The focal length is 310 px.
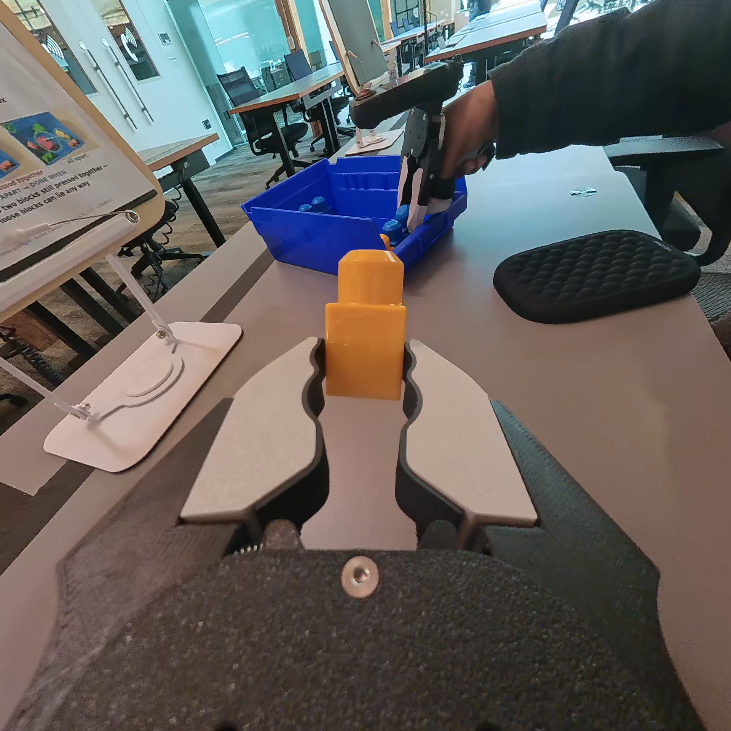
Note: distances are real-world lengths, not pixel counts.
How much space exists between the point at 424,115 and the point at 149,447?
477 mm

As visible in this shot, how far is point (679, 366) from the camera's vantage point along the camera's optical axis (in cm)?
25.8

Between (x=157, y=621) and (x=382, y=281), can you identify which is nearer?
(x=157, y=621)

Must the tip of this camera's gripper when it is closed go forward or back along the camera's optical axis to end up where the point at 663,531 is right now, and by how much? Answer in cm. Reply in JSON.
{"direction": "forward", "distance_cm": 4.5}

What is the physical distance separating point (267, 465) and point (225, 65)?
717.4 cm

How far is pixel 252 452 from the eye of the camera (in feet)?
0.24

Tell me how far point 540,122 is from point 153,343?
0.57 meters

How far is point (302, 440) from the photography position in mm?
78

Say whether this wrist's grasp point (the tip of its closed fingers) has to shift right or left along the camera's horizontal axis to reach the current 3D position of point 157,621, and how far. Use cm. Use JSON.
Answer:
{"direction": "left", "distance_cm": 2.9}

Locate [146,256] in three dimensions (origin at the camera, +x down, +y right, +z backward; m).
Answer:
(-0.792, -1.588, -2.218)

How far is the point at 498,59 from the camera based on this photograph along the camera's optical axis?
2.21 m

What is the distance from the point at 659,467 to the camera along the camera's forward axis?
212mm

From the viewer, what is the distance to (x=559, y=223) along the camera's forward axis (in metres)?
0.45

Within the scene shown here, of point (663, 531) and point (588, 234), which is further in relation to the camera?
point (588, 234)

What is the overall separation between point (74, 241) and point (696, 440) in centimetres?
54.5

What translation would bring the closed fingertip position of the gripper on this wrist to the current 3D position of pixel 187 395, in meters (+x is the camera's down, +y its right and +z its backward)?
(0.044, -0.210, -0.220)

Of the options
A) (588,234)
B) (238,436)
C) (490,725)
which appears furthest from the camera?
(588,234)

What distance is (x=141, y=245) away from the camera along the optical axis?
218.9 cm

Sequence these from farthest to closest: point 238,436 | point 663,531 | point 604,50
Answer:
point 604,50, point 663,531, point 238,436

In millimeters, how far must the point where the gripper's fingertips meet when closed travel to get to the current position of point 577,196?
548

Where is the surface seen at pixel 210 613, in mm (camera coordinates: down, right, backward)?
(36, -23, -45)

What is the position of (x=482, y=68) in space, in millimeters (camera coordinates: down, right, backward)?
(-2138, 840, -2207)

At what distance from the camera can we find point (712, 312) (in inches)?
12.85

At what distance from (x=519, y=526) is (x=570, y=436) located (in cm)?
22.1

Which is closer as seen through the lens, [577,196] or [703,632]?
[703,632]

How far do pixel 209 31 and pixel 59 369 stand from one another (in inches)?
228.50

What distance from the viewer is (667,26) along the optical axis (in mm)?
280
